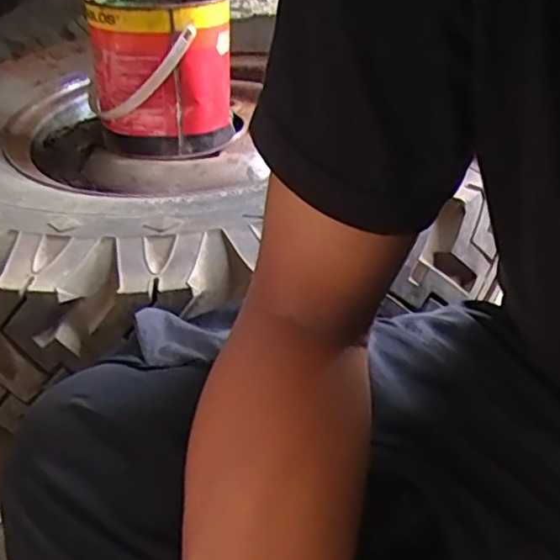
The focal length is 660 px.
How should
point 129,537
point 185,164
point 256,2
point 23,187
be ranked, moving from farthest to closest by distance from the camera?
point 256,2 > point 185,164 > point 23,187 > point 129,537

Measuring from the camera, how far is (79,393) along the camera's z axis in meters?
0.368

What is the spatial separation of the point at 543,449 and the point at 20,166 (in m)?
0.586

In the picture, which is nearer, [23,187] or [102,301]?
[102,301]

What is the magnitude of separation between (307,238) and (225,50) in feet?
1.461

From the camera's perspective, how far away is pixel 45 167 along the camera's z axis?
75.1 centimetres

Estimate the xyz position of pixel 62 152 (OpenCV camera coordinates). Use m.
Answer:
(-0.258, -0.151, 0.792)

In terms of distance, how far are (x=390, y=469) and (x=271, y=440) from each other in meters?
0.081

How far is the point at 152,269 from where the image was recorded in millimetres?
505

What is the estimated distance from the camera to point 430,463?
35.7 cm

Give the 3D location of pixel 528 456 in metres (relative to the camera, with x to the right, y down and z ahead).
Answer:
(0.139, 0.099, 0.370)

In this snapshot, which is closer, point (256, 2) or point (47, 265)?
point (47, 265)

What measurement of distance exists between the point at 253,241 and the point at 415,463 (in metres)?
0.236

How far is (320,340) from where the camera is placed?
1.087 feet

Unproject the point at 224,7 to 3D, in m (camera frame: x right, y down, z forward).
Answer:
(-0.057, -0.284, 0.694)

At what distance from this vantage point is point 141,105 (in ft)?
2.175

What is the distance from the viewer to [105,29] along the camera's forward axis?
2.062 feet

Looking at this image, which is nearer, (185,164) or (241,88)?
(185,164)

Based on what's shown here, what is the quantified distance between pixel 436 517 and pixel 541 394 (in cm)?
10.3

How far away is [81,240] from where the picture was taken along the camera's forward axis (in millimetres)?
529

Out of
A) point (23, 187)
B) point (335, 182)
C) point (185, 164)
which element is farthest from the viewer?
point (185, 164)

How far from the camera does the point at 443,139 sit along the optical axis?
275 mm

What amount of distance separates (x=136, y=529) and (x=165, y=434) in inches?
1.89
